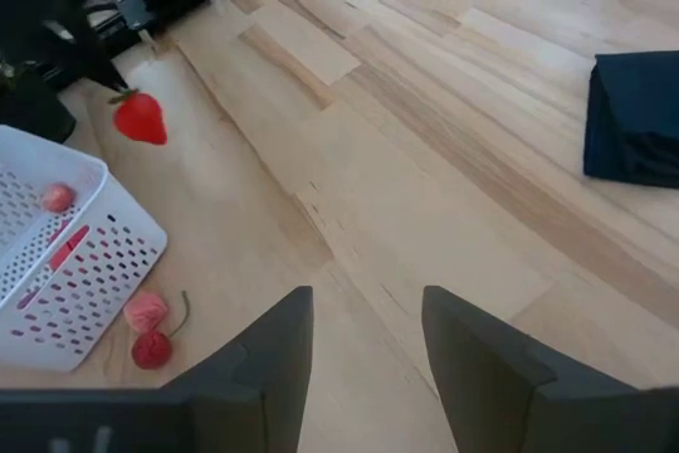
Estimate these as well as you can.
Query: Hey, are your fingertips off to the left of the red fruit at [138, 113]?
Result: no
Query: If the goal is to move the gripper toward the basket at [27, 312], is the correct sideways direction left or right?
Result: left
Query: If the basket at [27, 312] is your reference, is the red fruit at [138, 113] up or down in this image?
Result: up
